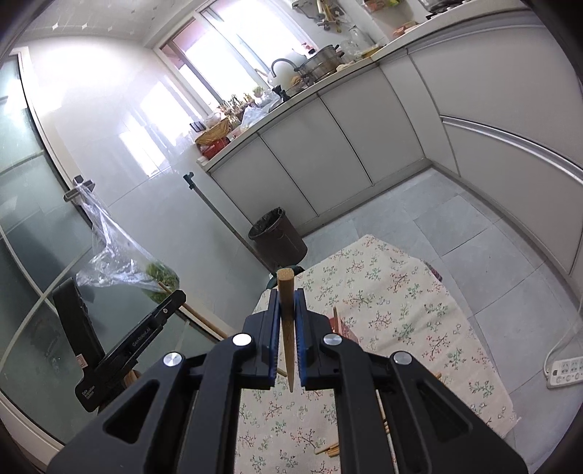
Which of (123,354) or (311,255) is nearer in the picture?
(123,354)

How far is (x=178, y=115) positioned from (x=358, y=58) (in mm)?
1293

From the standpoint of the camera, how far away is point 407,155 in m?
1.161

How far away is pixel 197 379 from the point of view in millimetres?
63

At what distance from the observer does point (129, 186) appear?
2.413ft

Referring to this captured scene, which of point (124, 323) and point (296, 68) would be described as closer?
point (124, 323)

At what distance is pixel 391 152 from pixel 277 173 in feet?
2.322

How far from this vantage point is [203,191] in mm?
1192

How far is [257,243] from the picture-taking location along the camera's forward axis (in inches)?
50.42

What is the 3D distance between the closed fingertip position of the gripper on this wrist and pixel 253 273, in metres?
1.147

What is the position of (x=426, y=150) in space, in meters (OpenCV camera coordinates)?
(0.830, -0.542, 1.081)

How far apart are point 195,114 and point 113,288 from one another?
1.660 m

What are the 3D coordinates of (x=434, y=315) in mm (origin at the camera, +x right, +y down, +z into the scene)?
(295, 150, 362)

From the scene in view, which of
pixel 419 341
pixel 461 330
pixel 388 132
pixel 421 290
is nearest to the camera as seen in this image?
pixel 461 330

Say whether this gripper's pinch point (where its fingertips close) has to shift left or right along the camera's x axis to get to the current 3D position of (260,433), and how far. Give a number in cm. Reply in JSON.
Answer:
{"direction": "left", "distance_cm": 6.4}

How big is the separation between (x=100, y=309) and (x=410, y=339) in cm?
73.2

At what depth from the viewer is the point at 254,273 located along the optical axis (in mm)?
1251

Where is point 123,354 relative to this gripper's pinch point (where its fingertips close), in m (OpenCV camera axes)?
(-0.140, 0.059, 0.004)

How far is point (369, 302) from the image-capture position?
508 millimetres

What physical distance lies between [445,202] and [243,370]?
1.188 metres

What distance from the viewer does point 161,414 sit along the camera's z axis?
4.0cm

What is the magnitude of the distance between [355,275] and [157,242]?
0.721 m

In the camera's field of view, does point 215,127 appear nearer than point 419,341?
No

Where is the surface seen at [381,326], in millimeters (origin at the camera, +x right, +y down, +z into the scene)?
(207, 187, 439)

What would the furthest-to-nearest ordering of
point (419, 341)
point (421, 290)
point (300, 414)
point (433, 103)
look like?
point (433, 103)
point (421, 290)
point (300, 414)
point (419, 341)

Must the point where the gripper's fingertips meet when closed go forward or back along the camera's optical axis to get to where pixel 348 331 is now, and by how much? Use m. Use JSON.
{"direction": "forward", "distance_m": 0.287}

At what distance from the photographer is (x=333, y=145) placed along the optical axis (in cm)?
117.7
